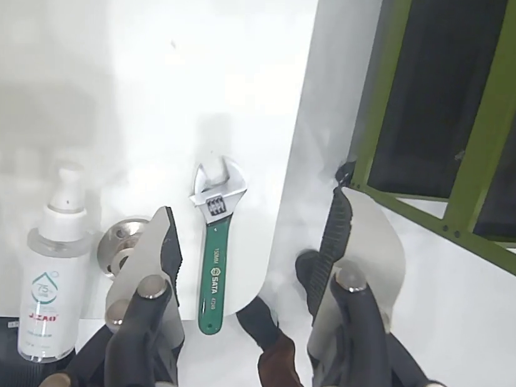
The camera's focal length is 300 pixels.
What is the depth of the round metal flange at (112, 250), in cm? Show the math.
Physical size: about 4.7 cm
Endpoints: (101, 270), (133, 218)
Apparent size = sqrt((133 - 101)^2 + (270 - 218)^2) = 61 px
Depth = focal length * physical size / apparent size = 300 * 4.7 / 61 = 23.1 cm
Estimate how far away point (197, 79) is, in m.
0.201
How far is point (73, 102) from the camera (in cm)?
19.3
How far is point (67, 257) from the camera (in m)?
0.193
